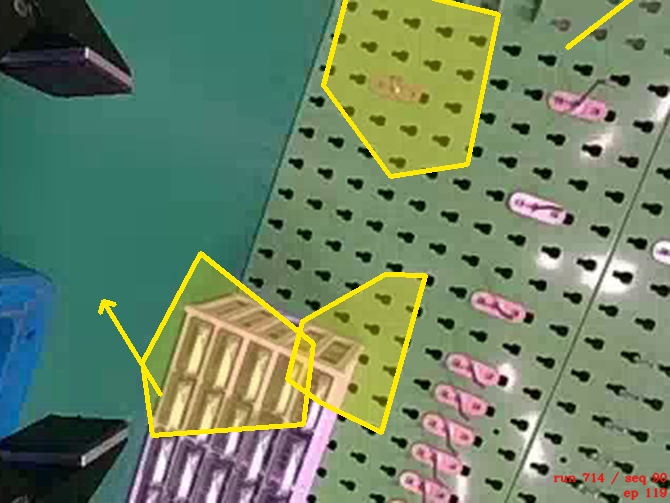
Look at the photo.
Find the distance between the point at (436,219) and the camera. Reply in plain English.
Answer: It's about 0.621 meters away.
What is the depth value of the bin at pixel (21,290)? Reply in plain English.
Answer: About 0.197 meters from the camera.
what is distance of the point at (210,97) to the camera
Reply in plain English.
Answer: It's roughly 0.463 meters from the lens.
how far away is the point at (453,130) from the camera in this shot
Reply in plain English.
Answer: About 0.613 meters from the camera.
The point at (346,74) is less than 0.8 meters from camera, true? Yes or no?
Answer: Yes.
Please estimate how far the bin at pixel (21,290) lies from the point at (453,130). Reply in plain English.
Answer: Somewhere around 0.542 meters.
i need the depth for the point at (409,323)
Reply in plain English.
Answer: 0.636 meters, roughly.
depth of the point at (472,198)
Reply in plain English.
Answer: Roughly 0.610 meters from the viewpoint.
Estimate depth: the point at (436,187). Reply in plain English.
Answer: Close to 0.620 meters.
